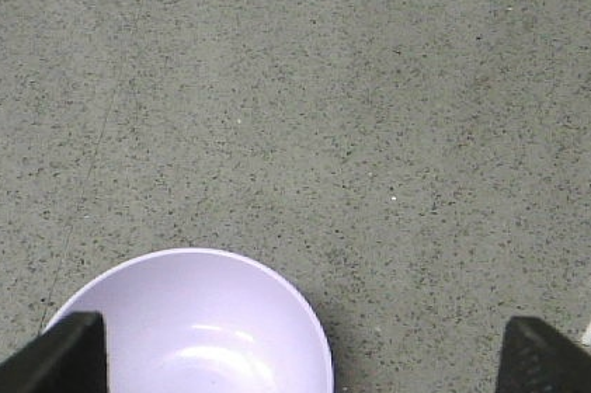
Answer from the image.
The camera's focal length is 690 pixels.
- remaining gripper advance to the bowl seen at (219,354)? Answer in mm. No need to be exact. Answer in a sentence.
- The bowl seen at (219,354) lies ahead of the gripper tips, along the gripper axis, by 201 mm.
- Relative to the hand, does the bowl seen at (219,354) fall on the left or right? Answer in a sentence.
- With respect to the fingers, the bowl seen at (219,354) is located on the left.
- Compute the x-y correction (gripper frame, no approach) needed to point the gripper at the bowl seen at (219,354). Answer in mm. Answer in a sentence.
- In the gripper's own frame, pointing the fingers straight at the bowl seen at (219,354) calls for a shift of 43 mm left and 136 mm down.
